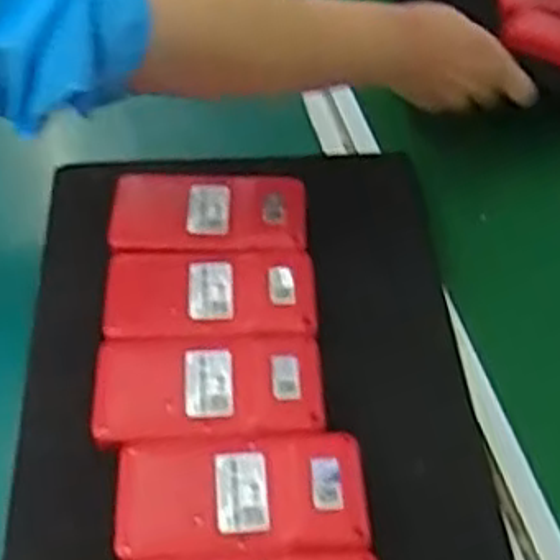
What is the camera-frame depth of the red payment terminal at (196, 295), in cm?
56.2
